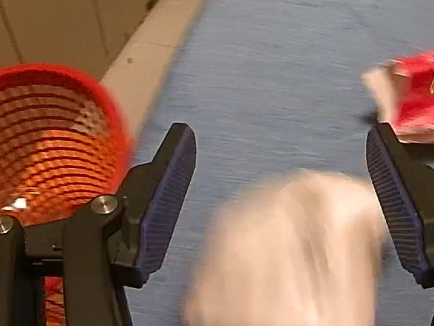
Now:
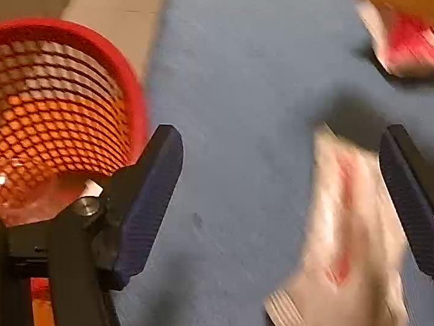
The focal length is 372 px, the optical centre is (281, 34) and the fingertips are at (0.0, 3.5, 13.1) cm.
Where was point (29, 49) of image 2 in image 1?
[48, 92]
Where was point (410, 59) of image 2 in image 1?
[419, 130]
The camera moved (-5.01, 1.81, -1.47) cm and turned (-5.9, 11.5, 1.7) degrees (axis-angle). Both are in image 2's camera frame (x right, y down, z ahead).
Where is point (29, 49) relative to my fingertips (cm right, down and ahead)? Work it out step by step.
Match in image 1: (48, 92)
Lens distortion: large, but it has little effect on this depth
Without the rotation = (48, 92) rotated by (5.9, -11.5, -1.7) degrees = (-67, 69)
Shift in x = -67 - 29 = -96 px
Pixels from centre = -67 - 281 = -348 px
Depth = (focal length × move right - pixels from centre × move ahead) / shift = (372 × (-5.01) - (-348) × (-1.47)) / (-96) = (-1863.72 - 511.56) / (-96) = -2375.28 / (-96) = 24.7 cm
Right of the camera ≈ -20.1 cm
Down from the camera ≈ 1.2 cm
From the fingertips = (right, down, depth) - fingertips = (-20.1, 1.2, 24.7) - (0.0, 3.5, 13.1) = (-20.1, -2.3, 11.6) cm
Is that point where the fingertips would close? no
